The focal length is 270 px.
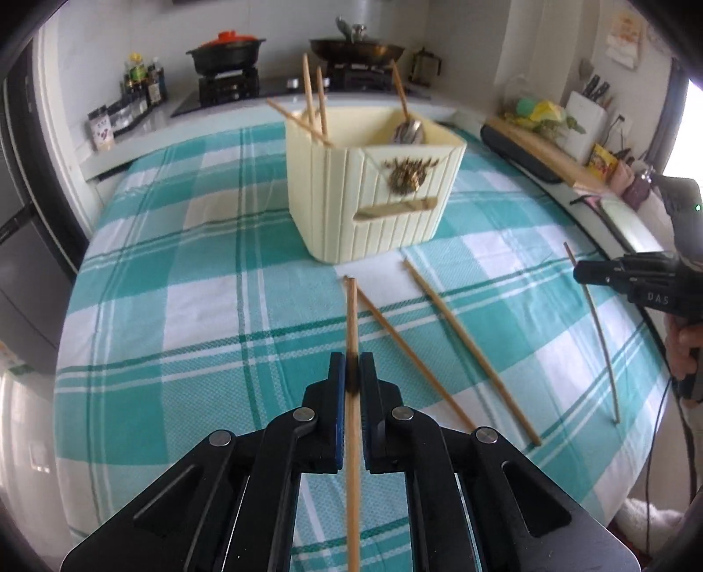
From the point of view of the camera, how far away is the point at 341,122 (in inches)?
10.48

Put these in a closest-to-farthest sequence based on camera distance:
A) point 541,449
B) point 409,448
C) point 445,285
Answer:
point 409,448 < point 541,449 < point 445,285

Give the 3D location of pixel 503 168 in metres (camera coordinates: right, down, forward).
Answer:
(0.356, -0.283, 0.508)

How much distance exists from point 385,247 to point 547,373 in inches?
8.66

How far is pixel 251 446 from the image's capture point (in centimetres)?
6.5

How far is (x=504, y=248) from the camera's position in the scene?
0.32 metres

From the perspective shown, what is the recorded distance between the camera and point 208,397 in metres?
0.18

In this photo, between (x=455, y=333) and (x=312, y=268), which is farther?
(x=312, y=268)

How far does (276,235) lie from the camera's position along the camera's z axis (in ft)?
0.97

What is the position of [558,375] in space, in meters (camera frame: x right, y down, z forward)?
(0.219, 0.088, 0.212)

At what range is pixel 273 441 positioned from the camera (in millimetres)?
62

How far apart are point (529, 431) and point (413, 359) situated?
0.426 ft

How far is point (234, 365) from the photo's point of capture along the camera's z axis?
200 mm

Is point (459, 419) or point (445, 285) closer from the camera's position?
point (459, 419)

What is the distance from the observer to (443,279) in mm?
277

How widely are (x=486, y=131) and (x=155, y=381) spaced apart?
80.5cm

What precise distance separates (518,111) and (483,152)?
364mm
